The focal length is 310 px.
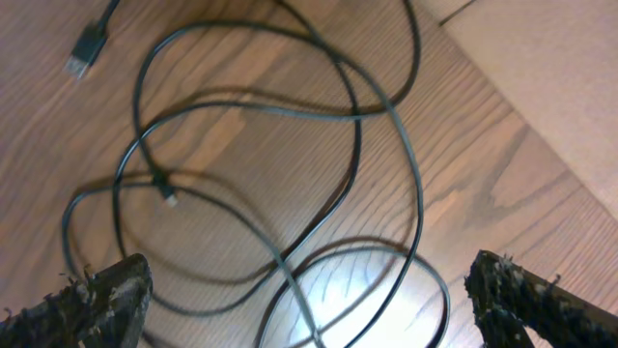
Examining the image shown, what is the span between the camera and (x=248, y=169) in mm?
264

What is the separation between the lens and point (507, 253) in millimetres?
296

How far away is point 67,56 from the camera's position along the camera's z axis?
0.244 m

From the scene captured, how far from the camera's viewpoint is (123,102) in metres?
0.250

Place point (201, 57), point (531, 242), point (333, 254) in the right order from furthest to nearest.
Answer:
point (531, 242) > point (333, 254) > point (201, 57)

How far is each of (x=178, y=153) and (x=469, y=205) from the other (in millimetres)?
262

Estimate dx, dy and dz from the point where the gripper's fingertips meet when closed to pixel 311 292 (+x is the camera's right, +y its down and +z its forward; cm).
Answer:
(0.5, 7.1, 18.2)

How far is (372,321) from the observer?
285mm

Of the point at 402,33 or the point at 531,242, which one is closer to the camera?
the point at 402,33

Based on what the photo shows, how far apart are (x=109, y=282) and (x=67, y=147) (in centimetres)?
23.0

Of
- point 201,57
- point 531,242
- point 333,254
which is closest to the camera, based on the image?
point 201,57

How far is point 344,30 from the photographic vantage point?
0.264 metres

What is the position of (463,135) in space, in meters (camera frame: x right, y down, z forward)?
(0.142, -0.033, 0.281)

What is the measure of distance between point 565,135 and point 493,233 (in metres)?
0.104

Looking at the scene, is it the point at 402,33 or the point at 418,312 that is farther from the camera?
the point at 418,312

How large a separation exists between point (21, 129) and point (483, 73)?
0.387m

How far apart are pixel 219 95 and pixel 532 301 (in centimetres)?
24.3

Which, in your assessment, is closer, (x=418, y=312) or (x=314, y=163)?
(x=314, y=163)

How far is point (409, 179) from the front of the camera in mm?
279

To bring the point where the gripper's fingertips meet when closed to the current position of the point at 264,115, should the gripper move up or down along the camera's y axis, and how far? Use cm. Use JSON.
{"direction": "up", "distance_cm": 8.2}

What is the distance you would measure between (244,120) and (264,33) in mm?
73

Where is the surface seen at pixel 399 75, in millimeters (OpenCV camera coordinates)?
(81, -84, 271)

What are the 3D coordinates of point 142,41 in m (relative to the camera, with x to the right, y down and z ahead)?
(-0.131, -0.105, 0.248)

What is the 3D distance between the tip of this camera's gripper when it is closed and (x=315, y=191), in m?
0.178

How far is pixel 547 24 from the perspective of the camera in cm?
19.9

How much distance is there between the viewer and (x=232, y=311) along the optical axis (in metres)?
0.271

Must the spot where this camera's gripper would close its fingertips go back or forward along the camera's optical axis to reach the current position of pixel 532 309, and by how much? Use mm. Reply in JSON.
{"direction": "back", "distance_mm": 28}
